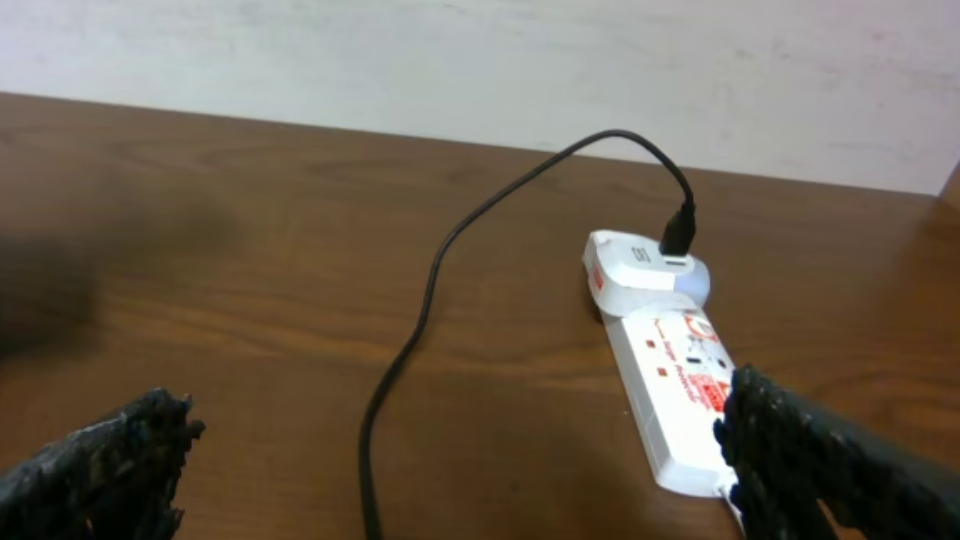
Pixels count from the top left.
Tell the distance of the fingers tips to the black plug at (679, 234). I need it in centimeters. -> around 32.5 cm
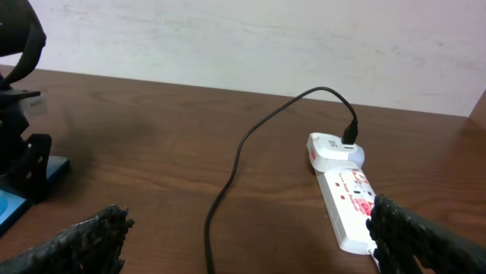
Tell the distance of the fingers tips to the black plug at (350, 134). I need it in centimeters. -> around 32.5 cm
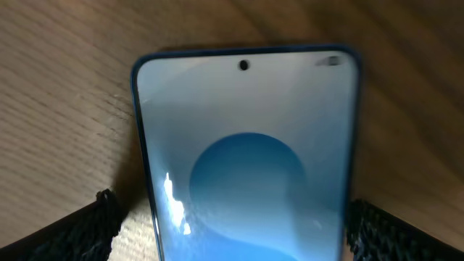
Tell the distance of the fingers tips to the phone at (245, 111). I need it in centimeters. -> around 4.2 cm
